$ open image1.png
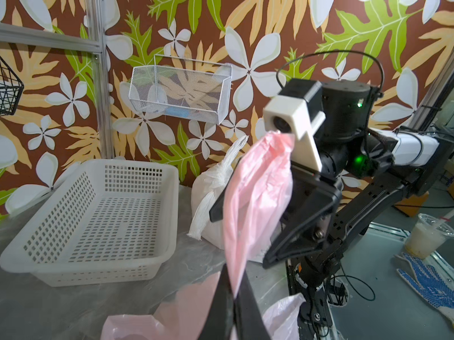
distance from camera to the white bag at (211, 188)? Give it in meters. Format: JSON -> {"estimate_m": 0.512}
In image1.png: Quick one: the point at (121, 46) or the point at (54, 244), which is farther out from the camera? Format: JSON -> {"estimate": "point at (121, 46)"}
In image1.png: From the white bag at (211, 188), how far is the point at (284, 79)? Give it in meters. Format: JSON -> {"estimate_m": 0.375}
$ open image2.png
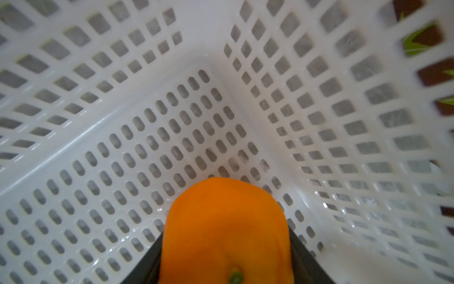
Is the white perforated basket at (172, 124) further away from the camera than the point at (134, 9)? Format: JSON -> {"estimate": true}
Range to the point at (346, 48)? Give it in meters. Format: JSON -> {"estimate_m": 0.061}
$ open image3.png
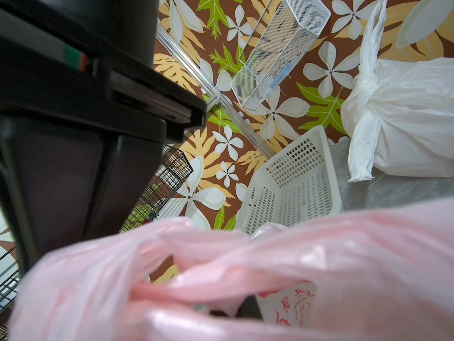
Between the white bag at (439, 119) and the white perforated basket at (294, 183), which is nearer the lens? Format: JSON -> {"estimate": "white bag"}
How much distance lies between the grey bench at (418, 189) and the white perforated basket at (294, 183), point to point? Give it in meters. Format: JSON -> {"estimate_m": 0.317}
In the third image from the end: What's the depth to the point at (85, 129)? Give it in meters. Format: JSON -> {"estimate_m": 0.684}
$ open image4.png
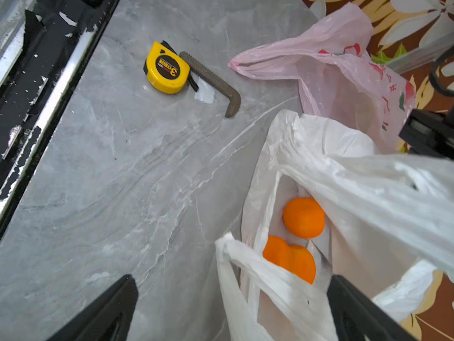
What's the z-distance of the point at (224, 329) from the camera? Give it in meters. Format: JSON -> {"estimate_m": 0.322}
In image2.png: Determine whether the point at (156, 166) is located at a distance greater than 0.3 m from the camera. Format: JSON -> {"estimate": false}
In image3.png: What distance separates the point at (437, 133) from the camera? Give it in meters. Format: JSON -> {"estimate_m": 0.248}
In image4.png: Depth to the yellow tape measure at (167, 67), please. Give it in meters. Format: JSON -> {"estimate_m": 0.290}
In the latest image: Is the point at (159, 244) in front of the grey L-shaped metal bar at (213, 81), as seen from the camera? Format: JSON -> {"estimate": true}
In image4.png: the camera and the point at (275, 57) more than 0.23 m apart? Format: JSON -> {"estimate": true}
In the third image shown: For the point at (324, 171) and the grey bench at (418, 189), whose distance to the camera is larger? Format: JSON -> {"estimate": "point at (324, 171)"}
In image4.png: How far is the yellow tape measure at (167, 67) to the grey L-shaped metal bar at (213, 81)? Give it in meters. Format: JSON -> {"estimate_m": 0.084}
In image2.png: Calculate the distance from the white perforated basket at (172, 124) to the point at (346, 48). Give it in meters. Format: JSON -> {"estimate_m": 0.103}
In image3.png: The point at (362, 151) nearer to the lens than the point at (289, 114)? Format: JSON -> {"estimate": true}
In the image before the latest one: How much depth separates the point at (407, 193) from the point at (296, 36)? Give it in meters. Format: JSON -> {"estimate_m": 0.091}
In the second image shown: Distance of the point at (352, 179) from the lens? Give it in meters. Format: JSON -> {"estimate_m": 0.091}
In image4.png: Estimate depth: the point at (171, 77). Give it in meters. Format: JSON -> {"estimate_m": 0.292}
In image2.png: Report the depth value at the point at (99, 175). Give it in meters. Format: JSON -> {"estimate_m": 0.108}
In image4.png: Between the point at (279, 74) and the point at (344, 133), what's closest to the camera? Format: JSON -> {"estimate": "point at (344, 133)"}
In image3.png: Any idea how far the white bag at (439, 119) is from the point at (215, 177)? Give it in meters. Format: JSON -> {"estimate_m": 0.587}
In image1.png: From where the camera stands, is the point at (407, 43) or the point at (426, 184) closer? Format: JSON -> {"estimate": "point at (426, 184)"}
